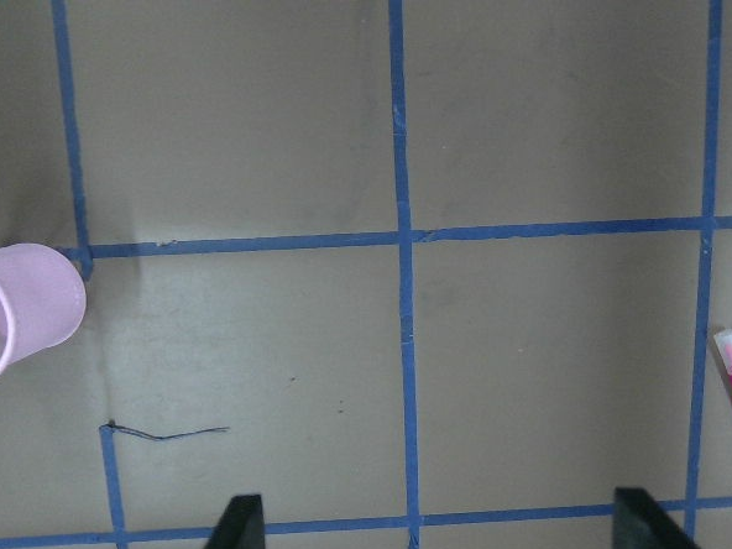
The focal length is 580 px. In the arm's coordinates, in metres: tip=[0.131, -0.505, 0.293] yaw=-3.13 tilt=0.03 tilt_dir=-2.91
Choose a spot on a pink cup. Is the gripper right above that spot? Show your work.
Pink cup: at (38, 287)
Where the gripper would land: (398, 330)
Error right in the picture ≈ -0.242 m
Error up in the picture ≈ 0.046 m
Picture right, in the arm's axes = (cos(yaw), sin(yaw)) = (cos(-3.13), sin(-3.13)) = (-1.000, -0.012)
Picture up, in the arm's axes = (-sin(yaw), cos(yaw)) = (0.012, -1.000)
Move = error right × picture right + error up × picture up = -0.242 × (-1.000, -0.012) + 0.046 × (0.012, -1.000) = (0.243, -0.043) m
Target = tip + move = (0.131, -0.505) + (0.243, -0.043) = (0.374, -0.548) m
Distance to move = √(0.243² + (-0.043)²) = 0.247 m
Lined up (within 0.02 m)? 0.247 ≥ 0.02, so no
